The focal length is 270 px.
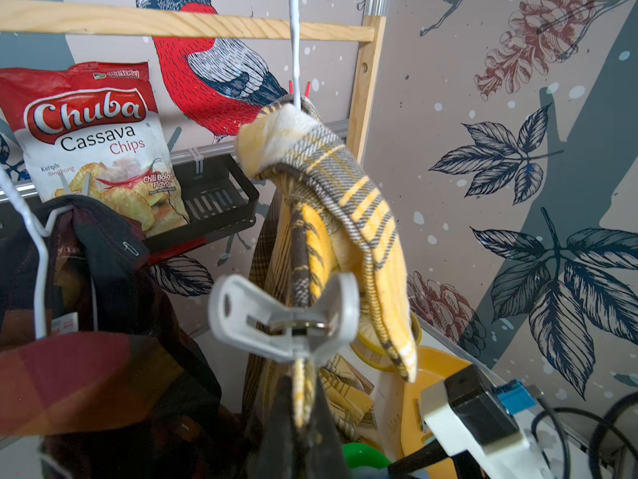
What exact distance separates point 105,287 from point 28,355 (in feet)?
0.44

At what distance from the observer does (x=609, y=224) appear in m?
0.49

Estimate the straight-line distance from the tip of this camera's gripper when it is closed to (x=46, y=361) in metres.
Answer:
0.11

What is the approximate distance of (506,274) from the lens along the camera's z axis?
630 mm

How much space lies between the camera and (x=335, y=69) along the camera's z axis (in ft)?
2.12

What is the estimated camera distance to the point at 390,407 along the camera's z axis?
576 millimetres

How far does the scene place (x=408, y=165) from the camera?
2.304 feet

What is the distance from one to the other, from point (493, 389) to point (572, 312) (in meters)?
0.54

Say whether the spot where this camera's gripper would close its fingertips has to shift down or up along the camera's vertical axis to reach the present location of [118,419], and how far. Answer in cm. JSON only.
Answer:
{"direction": "down", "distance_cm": 3.5}

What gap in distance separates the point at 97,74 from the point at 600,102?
2.415 feet

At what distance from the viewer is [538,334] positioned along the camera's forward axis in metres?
0.63

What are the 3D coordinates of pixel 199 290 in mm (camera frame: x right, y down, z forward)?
(-308, 122, 661)

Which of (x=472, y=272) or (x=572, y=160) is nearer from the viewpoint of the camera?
(x=572, y=160)

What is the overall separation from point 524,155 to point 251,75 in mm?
534

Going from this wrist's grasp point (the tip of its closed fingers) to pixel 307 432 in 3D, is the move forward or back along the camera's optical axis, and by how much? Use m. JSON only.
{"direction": "back", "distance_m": 0.028}

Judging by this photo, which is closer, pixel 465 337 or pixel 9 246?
pixel 9 246

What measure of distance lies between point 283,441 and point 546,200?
0.64 m

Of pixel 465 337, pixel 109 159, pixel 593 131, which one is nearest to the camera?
pixel 109 159

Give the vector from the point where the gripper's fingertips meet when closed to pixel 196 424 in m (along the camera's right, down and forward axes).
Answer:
(-0.173, 0.208, 0.290)

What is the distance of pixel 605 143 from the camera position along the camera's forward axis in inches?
18.14

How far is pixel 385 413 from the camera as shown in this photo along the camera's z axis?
0.57 meters

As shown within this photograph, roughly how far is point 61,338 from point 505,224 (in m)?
0.70

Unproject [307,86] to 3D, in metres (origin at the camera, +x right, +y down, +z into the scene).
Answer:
(-0.029, -0.330, 0.614)

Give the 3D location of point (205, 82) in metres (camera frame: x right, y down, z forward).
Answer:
(-0.206, -0.265, 0.463)

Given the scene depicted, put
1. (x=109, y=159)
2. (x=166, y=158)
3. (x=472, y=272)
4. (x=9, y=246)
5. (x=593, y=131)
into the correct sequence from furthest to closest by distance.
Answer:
(x=472, y=272) > (x=593, y=131) > (x=166, y=158) > (x=109, y=159) > (x=9, y=246)

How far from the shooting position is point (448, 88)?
22.92 inches

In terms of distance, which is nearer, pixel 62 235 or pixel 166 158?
pixel 62 235
